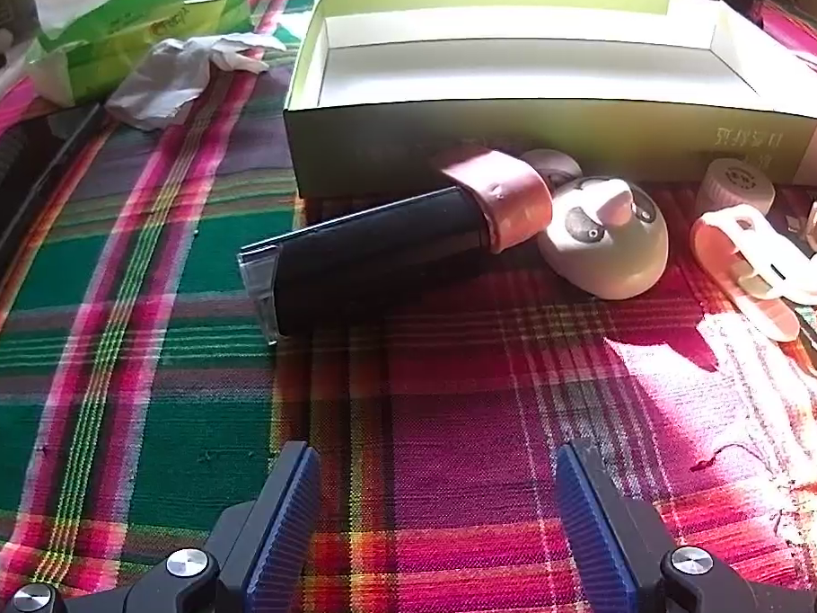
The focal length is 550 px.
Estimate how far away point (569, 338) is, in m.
0.150
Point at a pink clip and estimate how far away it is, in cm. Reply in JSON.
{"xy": [743, 252], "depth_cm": 14.8}
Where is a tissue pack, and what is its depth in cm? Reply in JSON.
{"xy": [133, 9], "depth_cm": 26.4}
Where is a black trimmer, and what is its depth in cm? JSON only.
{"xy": [384, 252], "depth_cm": 14.0}
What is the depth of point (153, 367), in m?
0.146
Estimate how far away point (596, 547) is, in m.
0.086
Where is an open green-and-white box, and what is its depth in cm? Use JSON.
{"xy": [528, 63], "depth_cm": 26.3}
